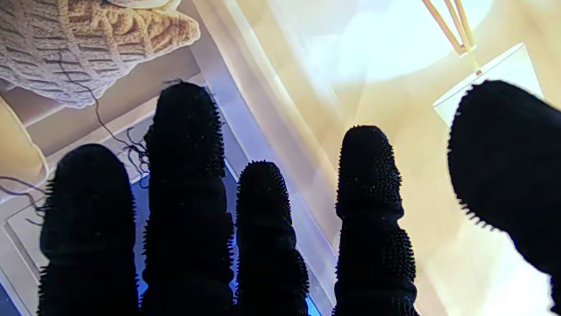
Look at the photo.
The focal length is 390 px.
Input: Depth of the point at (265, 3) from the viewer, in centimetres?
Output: Close to 55.2 centimeters.
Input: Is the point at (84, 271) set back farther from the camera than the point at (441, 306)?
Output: No
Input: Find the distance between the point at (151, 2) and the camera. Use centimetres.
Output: The point at (151, 2) sits about 50.4 centimeters away.
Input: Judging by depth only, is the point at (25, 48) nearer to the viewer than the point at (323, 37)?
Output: Yes
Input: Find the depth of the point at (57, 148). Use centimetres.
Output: The point at (57, 148) sits about 45.8 centimeters away.
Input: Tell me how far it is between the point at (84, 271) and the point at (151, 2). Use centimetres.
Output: Around 48.8 centimeters.
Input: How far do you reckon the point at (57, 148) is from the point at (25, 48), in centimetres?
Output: Looks like 12.3 centimeters.
